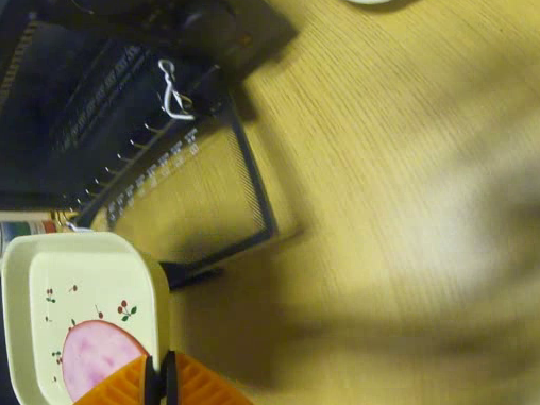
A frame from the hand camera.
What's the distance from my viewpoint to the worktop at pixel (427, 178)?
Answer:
18.0 centimeters
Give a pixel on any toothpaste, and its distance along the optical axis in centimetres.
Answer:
not in this picture
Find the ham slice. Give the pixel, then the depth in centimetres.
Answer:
(96, 352), 16.7 centimeters
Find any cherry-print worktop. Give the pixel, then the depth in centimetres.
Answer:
not visible
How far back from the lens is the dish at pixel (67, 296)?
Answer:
18.8 centimeters
